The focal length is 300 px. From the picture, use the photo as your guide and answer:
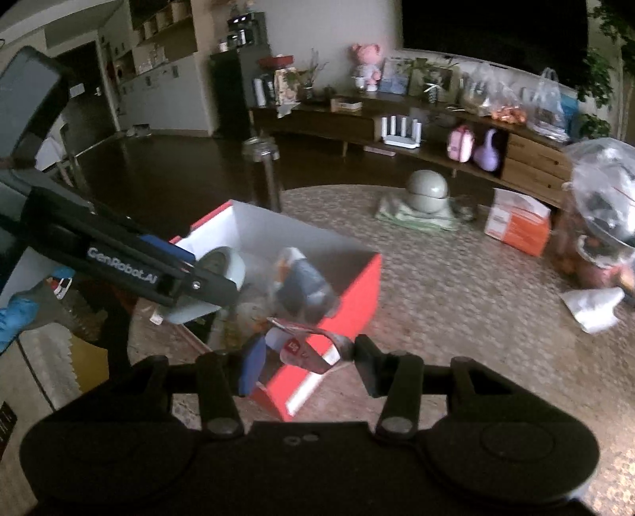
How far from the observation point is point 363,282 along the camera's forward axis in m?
0.337

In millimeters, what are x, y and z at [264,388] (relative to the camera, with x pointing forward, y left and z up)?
(240, 41, -101)

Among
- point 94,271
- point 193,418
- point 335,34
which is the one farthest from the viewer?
point 335,34

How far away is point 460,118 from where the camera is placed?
5.168 feet

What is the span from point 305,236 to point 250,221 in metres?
0.117

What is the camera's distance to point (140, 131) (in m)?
3.562

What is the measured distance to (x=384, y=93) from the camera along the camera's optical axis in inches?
68.47

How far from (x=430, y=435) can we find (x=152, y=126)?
4.500 meters

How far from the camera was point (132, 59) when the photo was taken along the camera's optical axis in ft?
9.317

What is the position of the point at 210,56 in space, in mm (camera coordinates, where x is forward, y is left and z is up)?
(2065, 929, 1967)

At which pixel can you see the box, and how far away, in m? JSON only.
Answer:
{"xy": [349, 294], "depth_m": 0.317}

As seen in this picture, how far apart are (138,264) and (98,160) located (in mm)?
4598

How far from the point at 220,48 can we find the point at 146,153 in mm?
1534

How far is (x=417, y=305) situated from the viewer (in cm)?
42.6

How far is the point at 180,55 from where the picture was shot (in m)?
2.495

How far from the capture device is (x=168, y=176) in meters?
2.219

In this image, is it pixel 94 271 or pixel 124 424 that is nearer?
pixel 124 424

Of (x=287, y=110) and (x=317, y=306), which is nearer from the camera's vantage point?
(x=317, y=306)
